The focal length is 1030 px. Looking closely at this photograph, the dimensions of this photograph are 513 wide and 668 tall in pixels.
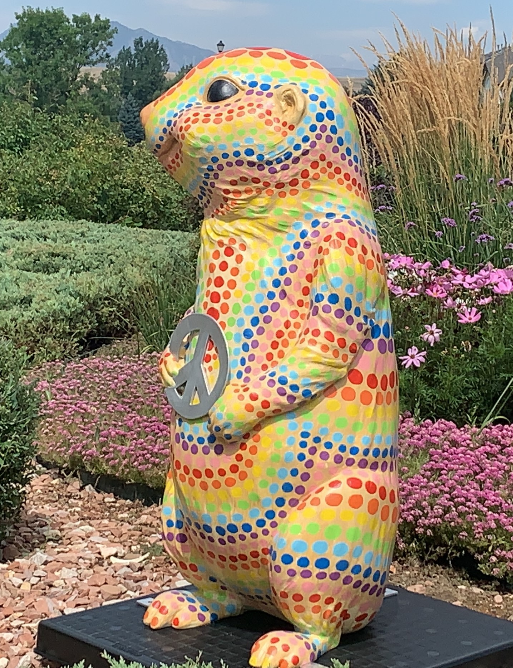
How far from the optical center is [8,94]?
178 feet

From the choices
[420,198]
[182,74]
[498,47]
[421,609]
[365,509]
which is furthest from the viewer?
[182,74]

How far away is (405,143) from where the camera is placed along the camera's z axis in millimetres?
7895

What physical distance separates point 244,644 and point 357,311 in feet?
3.24

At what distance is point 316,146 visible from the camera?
280 cm

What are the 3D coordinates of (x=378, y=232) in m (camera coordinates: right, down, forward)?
(0.89, -0.74, 7.48)

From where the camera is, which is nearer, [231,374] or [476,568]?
[231,374]

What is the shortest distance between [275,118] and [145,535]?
2749 mm

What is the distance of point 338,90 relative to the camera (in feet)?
9.45

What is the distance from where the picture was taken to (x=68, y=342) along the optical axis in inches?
322

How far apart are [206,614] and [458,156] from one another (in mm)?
5337

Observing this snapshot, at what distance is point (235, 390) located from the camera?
2.72 m

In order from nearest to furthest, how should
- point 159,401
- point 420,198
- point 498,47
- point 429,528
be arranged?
point 429,528, point 159,401, point 420,198, point 498,47

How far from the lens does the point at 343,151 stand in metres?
2.86

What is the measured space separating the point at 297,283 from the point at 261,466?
1.63 ft

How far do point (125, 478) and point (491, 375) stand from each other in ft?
6.93

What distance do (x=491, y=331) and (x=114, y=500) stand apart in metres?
2.32

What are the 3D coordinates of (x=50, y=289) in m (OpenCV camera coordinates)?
(-1.76, -0.38, 8.81)

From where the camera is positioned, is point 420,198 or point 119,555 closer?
point 119,555

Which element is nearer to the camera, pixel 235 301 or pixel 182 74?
pixel 235 301

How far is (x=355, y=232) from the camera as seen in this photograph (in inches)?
108

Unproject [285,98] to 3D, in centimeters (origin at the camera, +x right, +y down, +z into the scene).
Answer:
(8, -64, 279)

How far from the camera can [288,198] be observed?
2816mm
